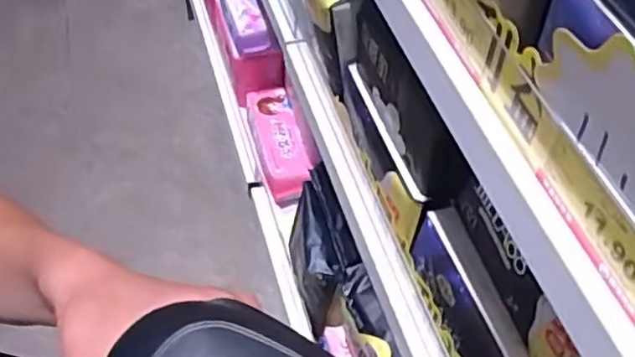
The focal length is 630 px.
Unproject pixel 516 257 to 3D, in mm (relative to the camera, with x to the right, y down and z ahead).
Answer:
(134, 53, 426)

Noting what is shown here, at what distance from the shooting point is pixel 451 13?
0.380 m

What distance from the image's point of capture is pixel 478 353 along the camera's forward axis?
452mm

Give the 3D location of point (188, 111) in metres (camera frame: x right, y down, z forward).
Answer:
(-0.266, -0.139, 1.302)

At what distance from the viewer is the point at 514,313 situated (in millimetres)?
432

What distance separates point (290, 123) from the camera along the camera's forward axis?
1007 mm

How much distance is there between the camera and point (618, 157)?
259 mm

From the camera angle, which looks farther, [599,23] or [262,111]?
[262,111]

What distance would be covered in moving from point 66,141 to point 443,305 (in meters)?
1.053

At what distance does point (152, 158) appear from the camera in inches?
49.83

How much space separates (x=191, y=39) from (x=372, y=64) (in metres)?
1.046

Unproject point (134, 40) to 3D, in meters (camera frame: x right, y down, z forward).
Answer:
(-0.434, -0.327, 1.503)

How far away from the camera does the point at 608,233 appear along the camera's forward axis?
27.5cm

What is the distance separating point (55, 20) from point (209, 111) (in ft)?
1.599

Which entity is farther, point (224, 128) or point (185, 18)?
point (185, 18)

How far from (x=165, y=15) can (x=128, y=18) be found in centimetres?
9.2

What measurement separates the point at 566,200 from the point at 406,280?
26.4cm

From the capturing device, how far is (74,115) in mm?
1339

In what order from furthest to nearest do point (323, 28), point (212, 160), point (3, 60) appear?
point (3, 60)
point (212, 160)
point (323, 28)

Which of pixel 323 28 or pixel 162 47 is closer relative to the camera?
pixel 323 28

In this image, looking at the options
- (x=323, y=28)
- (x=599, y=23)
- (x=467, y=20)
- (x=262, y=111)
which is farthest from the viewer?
(x=262, y=111)

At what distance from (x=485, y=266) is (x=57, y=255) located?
29.3cm

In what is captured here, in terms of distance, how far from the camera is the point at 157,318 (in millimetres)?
224
